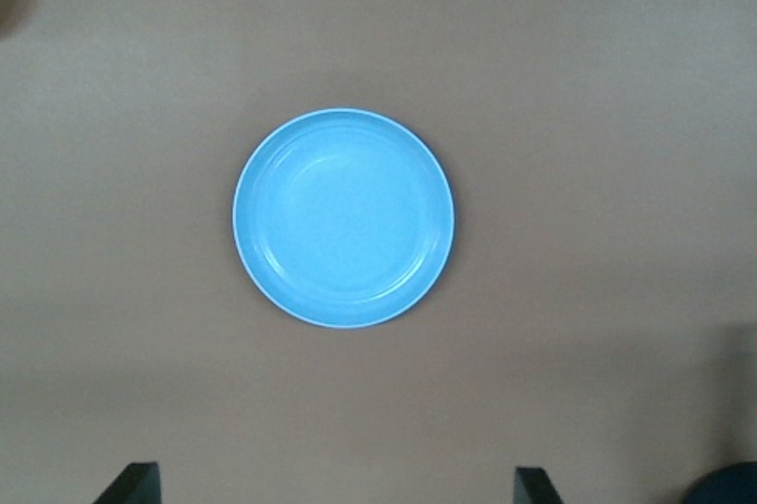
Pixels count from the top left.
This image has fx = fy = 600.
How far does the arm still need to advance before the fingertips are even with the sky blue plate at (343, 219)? 0.41 meters.
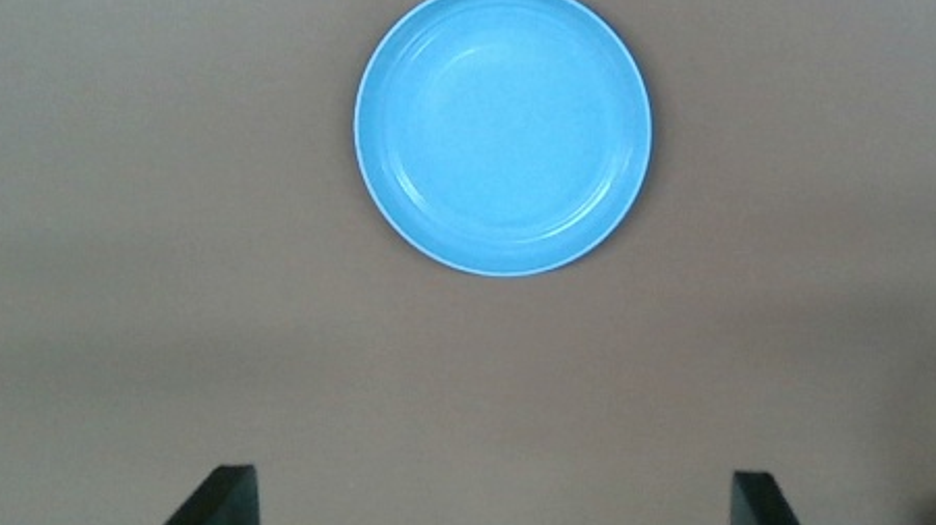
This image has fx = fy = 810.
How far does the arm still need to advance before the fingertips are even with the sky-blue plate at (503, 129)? 0.40 meters.
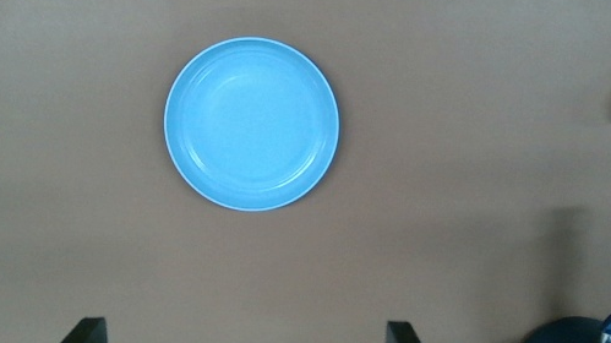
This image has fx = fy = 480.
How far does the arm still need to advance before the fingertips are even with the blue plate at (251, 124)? 0.40 meters.
